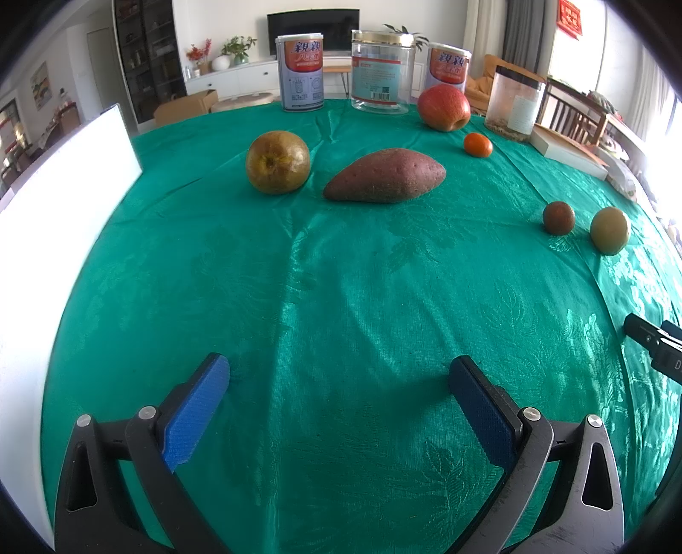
Of the small orange at (478,144) and the sweet potato at (386,176), the one farther from the camera is the small orange.
Between the brown pear at (278,162) and the red apple at (443,107), the one closer to the camera is the brown pear.
For the dark red fruit at (559,217) versus the plastic container at (515,105), the deeper object is the plastic container.
Of the pair pixel (377,368) and the green tablecloth at (341,290), the one farther out is the green tablecloth at (341,290).
